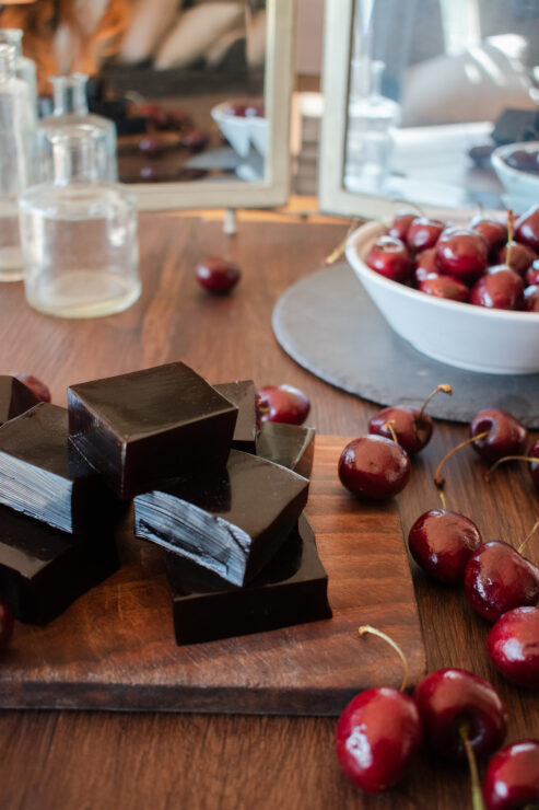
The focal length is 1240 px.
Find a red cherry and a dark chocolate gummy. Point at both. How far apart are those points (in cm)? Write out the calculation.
Red cherry: pixel (377, 738), depth ≈ 32.2 cm
Dark chocolate gummy: pixel (226, 516), depth ≈ 34.8 cm
Gap across the image ≈ 6.8 cm
Depth gap = 34.8 - 32.2 = 2.6 cm
Straight-line distance = √(gap across the image² + depth gap²) = √(6.8² + 2.6²) = 7.3 cm
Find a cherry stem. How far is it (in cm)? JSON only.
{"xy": [393, 645], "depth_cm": 35.0}
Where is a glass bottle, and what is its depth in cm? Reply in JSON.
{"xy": [79, 235], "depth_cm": 56.8}
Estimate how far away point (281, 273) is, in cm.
62.4
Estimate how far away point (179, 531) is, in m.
0.356
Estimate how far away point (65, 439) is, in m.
0.374
